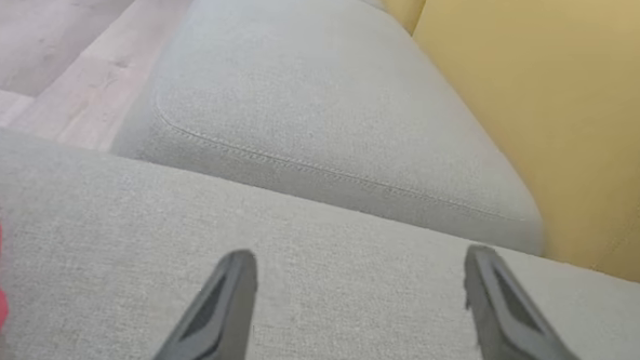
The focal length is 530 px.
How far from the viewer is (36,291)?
0.901 feet

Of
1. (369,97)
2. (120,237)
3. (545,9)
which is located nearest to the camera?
(120,237)

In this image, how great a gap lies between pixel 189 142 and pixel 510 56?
688 millimetres

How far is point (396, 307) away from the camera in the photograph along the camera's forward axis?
0.349 metres

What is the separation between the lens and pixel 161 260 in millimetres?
322

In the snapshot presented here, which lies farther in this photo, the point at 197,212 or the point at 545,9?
the point at 545,9

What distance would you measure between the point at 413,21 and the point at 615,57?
992mm

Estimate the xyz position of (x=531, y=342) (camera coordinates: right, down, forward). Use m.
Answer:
(0.031, 0.024, 0.075)

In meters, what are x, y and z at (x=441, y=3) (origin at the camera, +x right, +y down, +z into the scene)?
(0.331, -0.477, 1.448)

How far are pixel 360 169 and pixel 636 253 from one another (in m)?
0.380

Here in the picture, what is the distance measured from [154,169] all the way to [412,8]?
1.407 meters

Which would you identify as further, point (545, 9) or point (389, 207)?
point (545, 9)

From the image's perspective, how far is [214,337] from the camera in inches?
3.26

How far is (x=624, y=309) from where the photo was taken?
46.2 centimetres

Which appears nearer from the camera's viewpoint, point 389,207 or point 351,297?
point 351,297

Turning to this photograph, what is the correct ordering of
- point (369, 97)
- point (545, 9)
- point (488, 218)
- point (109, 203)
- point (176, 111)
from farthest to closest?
point (545, 9) → point (369, 97) → point (488, 218) → point (176, 111) → point (109, 203)

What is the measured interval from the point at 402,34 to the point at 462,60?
21.8cm

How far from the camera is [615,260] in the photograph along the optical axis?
26.20 inches

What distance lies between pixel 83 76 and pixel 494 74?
99.3cm

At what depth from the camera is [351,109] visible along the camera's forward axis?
71.0 centimetres

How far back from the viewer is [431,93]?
37.25 inches

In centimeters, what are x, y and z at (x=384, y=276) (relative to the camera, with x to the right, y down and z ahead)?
(4.7, 7.1, 38.1)

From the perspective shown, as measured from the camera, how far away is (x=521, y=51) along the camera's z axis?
97.6 centimetres
